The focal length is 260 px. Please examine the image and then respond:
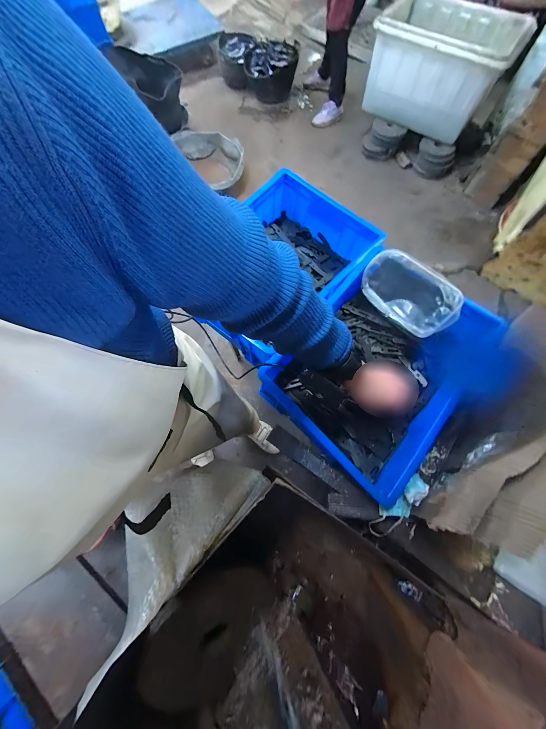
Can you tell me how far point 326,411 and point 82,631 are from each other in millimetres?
1231

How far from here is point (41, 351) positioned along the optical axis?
13.2 cm

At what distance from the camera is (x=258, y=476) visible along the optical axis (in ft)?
1.441

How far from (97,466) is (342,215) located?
66.9cm

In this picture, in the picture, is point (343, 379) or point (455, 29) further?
point (455, 29)

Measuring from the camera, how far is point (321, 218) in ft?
2.133

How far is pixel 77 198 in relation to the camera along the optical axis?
16.8 centimetres

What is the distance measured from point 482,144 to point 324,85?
3.890ft

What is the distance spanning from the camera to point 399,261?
528mm

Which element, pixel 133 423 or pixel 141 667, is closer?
pixel 133 423

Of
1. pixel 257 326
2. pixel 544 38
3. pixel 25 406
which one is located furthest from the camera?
pixel 544 38

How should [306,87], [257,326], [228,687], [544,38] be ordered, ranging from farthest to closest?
[306,87]
[544,38]
[228,687]
[257,326]

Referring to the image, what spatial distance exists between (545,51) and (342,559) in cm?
260.3

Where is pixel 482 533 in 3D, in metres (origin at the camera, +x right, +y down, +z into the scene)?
(0.212, 0.170, 0.263)

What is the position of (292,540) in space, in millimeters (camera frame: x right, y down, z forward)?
(33, 306, 454)

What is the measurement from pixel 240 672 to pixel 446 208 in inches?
86.52

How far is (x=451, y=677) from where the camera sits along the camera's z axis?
8.55 inches

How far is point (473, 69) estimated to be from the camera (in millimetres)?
1273

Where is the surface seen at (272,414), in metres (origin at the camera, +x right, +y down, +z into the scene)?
(-0.004, 0.224, 1.164)

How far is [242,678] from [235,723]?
0.040m

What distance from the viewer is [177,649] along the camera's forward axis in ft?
1.353

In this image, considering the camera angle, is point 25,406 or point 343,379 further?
point 343,379

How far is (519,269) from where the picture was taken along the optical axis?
199mm
